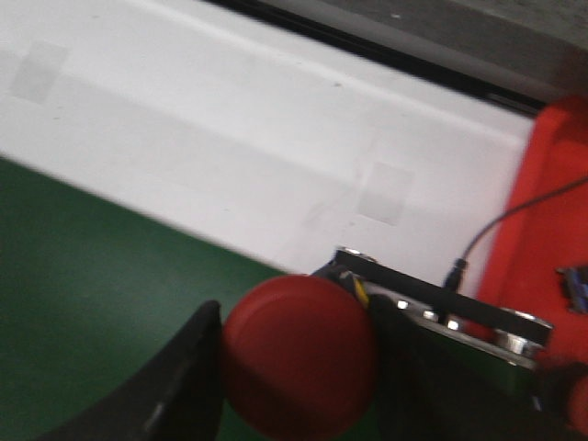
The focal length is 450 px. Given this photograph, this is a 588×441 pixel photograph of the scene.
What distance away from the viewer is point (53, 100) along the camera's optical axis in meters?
0.334

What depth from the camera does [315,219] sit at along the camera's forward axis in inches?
12.30

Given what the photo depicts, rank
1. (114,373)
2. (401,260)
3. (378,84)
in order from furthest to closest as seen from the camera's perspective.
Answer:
(378,84) → (401,260) → (114,373)

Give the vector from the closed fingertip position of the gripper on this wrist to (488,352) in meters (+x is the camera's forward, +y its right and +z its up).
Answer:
(0.109, 0.095, -0.039)

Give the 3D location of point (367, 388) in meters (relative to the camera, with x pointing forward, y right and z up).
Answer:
(0.074, 0.012, -0.029)

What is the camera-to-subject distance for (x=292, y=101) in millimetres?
329

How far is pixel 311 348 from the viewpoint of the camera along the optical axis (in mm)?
91

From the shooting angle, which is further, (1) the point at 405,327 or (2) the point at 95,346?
(2) the point at 95,346

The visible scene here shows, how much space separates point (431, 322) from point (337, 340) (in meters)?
0.150

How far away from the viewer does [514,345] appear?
0.227 metres

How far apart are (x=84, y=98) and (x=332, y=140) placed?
0.184 meters

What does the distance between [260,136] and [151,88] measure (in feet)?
0.292

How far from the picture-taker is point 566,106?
28.6cm

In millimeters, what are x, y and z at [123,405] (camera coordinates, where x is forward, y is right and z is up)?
(69, -25, -29)

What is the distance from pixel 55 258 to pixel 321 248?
6.29 inches

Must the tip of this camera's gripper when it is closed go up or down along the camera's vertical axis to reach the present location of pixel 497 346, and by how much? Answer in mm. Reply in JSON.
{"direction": "down", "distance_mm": 36}

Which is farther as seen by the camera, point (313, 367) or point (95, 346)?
point (95, 346)

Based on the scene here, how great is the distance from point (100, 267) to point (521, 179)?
9.87 inches

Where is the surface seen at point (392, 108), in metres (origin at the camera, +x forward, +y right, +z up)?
(0.326, 0.073, 0.073)

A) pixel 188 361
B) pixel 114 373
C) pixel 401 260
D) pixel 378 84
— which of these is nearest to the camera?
pixel 188 361

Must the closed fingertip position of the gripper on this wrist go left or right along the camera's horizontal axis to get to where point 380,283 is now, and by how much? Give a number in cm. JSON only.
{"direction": "right", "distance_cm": 4.6}

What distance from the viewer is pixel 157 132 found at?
32.7 cm

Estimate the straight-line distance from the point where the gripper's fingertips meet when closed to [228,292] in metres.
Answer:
0.124

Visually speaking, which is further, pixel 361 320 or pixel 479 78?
pixel 479 78

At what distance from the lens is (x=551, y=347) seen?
28.9cm

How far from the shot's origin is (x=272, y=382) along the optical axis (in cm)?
9.4

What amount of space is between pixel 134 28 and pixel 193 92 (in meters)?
0.070
